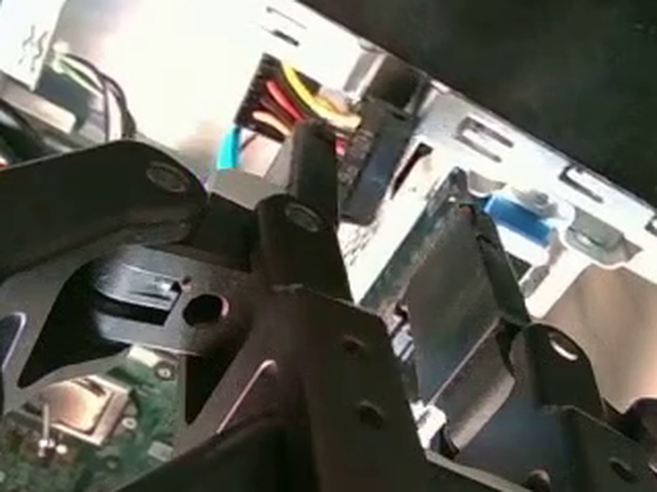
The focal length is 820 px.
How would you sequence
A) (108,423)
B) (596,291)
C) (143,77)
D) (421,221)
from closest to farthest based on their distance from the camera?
(421,221)
(596,291)
(143,77)
(108,423)

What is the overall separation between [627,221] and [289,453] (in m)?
0.12

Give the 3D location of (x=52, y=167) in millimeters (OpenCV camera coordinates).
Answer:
(-35, -10, 103)

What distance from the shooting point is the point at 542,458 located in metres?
0.10

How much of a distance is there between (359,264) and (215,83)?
0.529ft

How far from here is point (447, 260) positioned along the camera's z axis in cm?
15.1

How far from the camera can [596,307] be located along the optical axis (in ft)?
0.99

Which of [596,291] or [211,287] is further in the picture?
[596,291]

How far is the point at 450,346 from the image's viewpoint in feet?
0.46

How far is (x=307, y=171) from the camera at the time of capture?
13.6 cm

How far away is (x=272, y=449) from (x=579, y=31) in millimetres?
103

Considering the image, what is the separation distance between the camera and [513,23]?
14.9 centimetres

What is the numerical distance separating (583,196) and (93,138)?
242mm

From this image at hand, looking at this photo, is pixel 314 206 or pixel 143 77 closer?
pixel 314 206

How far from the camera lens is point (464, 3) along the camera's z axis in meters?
0.15

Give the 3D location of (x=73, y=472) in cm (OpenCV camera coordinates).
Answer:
(-13.8, 12.2, 43.6)

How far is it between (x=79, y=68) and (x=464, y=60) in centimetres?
19.4

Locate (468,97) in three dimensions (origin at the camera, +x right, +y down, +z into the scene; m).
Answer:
(0.027, -0.028, 0.156)

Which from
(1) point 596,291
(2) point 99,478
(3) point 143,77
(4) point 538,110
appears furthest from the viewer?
(2) point 99,478

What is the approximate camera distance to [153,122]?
0.35m

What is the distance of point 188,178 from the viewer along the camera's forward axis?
0.12m

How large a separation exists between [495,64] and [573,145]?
0.02 meters

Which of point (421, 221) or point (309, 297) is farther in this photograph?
point (421, 221)
